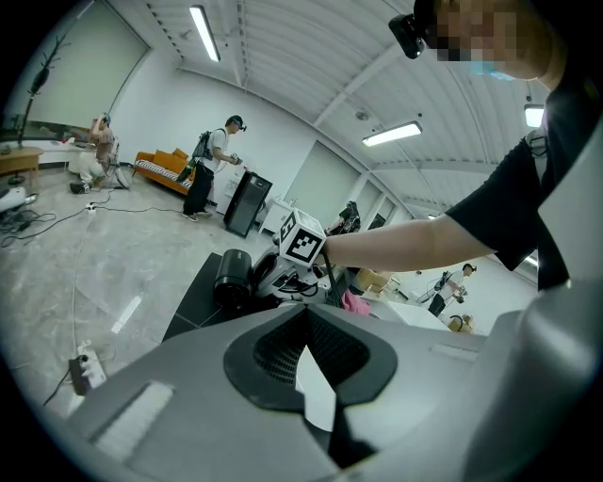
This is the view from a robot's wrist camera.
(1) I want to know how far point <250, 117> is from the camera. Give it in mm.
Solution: Roughly 2462 mm.
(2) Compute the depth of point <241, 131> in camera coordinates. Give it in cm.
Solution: Roughly 252.5 cm.
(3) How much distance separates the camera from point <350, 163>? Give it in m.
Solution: Roughly 3.499 m.
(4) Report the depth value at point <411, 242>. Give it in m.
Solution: Roughly 0.210 m.
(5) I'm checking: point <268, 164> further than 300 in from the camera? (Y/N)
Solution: N.
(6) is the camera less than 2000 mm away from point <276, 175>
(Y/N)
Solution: N.
